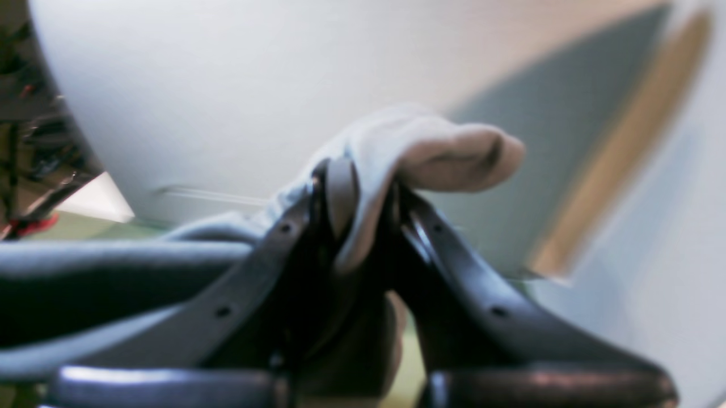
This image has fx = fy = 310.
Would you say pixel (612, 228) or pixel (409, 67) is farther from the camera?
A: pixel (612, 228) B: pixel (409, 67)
A
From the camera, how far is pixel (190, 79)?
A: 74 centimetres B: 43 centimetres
B
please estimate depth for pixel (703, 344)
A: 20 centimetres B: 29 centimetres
B
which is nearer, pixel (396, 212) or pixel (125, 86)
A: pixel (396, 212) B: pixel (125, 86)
A
